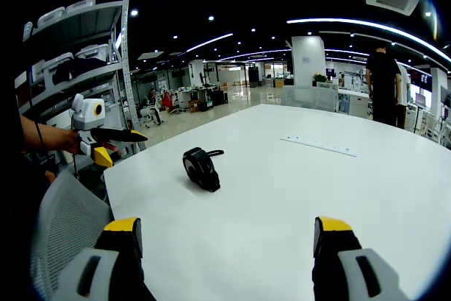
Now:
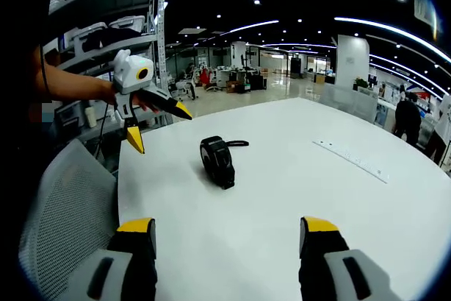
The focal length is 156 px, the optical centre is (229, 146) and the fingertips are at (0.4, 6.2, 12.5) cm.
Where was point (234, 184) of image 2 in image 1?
[220, 186]
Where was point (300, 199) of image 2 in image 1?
[286, 192]
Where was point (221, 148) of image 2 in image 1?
[203, 156]
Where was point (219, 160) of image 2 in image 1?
[204, 167]
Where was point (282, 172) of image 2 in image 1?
[260, 169]
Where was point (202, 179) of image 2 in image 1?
[190, 188]
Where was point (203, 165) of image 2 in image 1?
[188, 176]
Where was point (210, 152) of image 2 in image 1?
[194, 162]
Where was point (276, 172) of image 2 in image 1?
[255, 170]
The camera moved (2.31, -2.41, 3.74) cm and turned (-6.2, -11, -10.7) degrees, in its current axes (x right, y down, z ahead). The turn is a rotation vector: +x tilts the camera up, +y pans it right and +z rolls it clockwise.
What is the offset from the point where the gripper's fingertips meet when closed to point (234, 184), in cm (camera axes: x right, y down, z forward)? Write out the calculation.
Same point in image 1: (220, 186)
Lens distortion: small
With the camera's turn undone = (220, 186) rotated by (6.2, 11, 10.7) degrees = (244, 169)
Parallax in y = 169 - 184 = -15 px
Pixels from centre = 169 - 146 = 23 px
Depth = (focal length * move down - pixels from centre * move ahead) / parallax = (156 * (-2.41) - 23 * 3.74) / (-15) = (-375.96 - 86.02) / (-15) = -461.98 / (-15) = 30.8 cm
Right of the camera = (x - centre x) * depth / focal length = (234 - 229) * 30.8 / 156 = 1.0 cm
Down from the camera = (y - centre y) * depth / focal length = (184 - 146) * 30.8 / 156 = 7.5 cm
Offset = (right, down, depth) - fingertips = (1.0, 7.5, 30.8) - (0.4, 6.2, 12.5) = (0.6, 1.3, 18.3) cm
Would the fingertips close on that exact spot? no
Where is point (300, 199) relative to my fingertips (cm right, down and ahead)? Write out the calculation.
Same point in image 1: (286, 192)
Lens distortion: too large to triangulate
Estimated depth ~ 26.8 cm
Right of the camera ~ 13.8 cm
Down from the camera ~ 10.3 cm
Offset = (right, down, depth) - fingertips = (13.8, 10.3, 26.8) - (0.4, 6.2, 12.5) = (13.4, 4.1, 14.3) cm
Would the fingertips close on that exact spot? no
